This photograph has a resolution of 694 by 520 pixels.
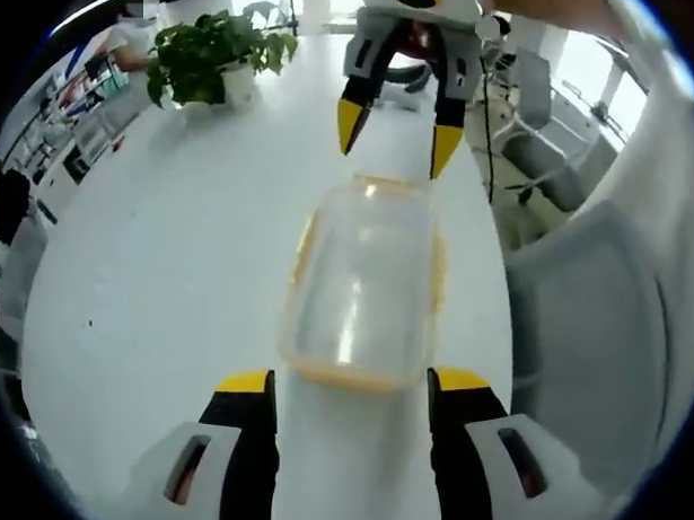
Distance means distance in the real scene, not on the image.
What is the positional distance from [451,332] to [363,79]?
24.8cm

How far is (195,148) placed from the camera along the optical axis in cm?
37.8

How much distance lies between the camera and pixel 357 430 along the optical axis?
0.584ft

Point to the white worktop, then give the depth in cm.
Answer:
(166, 270), 25.0 cm

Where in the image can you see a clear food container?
(363, 283)

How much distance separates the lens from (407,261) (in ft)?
0.858

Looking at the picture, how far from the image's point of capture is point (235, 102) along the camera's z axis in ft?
1.368

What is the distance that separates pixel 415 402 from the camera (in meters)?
0.190

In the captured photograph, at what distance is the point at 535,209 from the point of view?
4.043 feet

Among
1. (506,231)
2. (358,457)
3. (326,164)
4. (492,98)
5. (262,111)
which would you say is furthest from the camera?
(492,98)

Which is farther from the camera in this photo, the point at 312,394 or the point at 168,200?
the point at 168,200

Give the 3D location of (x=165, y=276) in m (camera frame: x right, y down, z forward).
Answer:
(-0.237, 0.022, 0.245)

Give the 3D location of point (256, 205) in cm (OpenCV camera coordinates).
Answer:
(-12.0, -7.2, 29.8)

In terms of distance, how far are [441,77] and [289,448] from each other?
33.5 centimetres

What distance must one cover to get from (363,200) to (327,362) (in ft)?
0.660

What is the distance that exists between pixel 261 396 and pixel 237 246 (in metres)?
0.223

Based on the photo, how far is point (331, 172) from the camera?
32.9cm

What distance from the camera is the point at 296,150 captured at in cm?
35.5

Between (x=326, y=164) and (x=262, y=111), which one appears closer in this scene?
(x=326, y=164)
